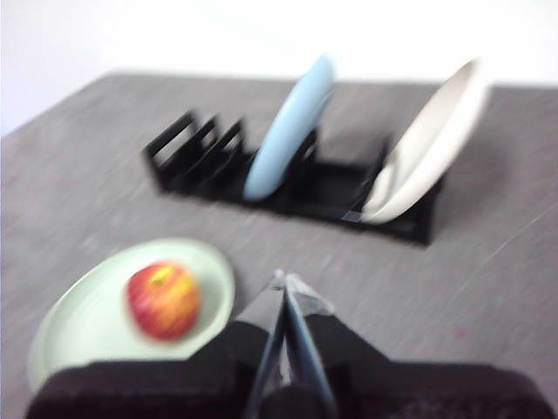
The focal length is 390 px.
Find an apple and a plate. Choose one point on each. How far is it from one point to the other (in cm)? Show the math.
Apple: at (163, 290), depth ≈ 36.9 cm
Plate: at (90, 326), depth ≈ 43.3 cm
Difference in the image plane ≈ 11.3 cm
Depth difference = 43.3 - 36.9 = 6.4 cm
Distance = √(difference in the image plane² + depth difference²) = √(11.3² + 6.4²) = 13.0 cm
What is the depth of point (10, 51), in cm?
108.5
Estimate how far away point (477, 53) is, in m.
0.684
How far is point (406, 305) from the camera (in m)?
0.398
